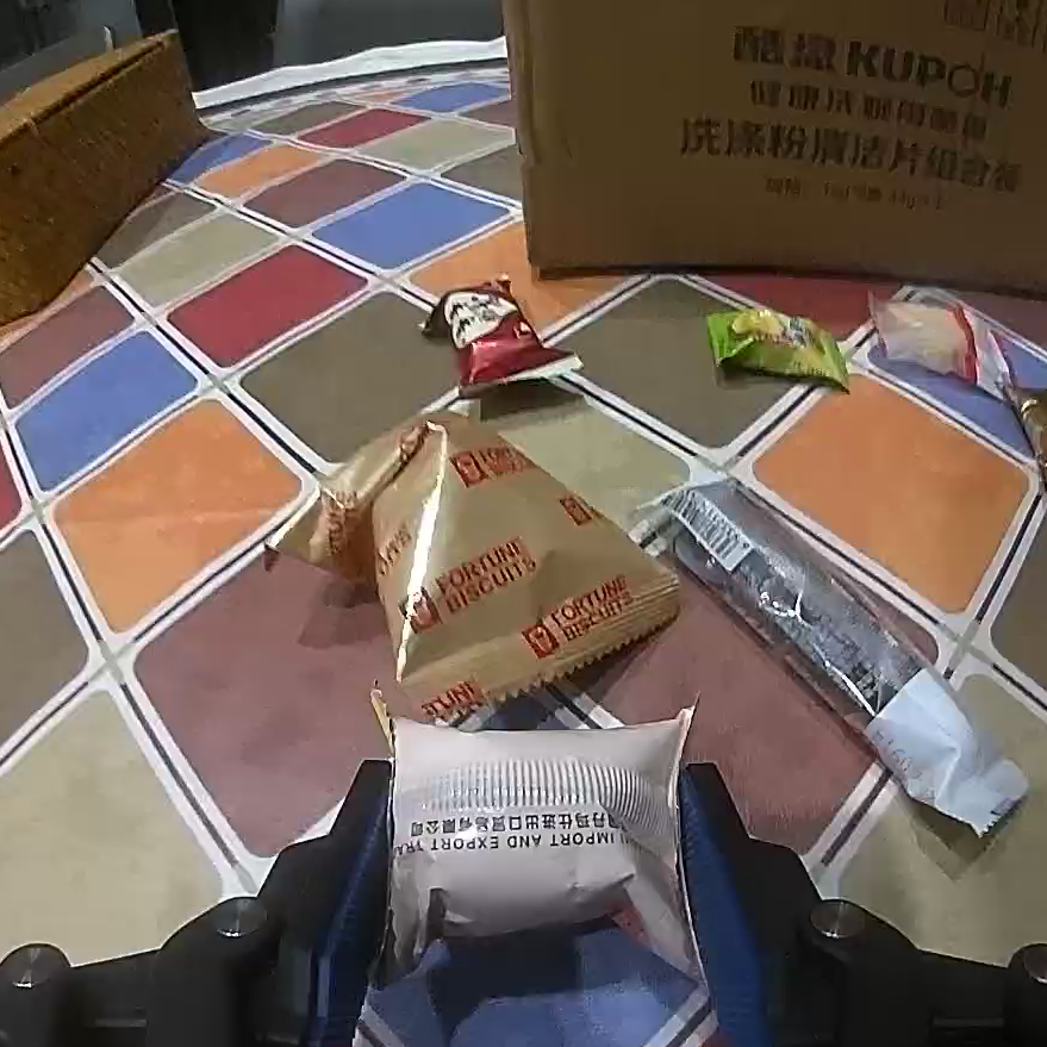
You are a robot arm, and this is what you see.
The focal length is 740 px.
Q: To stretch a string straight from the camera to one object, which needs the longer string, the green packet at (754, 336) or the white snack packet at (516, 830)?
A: the green packet
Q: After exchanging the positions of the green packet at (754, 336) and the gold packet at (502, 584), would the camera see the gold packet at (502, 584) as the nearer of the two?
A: no
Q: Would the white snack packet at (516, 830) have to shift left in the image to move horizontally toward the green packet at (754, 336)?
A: no
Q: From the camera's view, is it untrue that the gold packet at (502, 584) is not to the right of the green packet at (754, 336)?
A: no
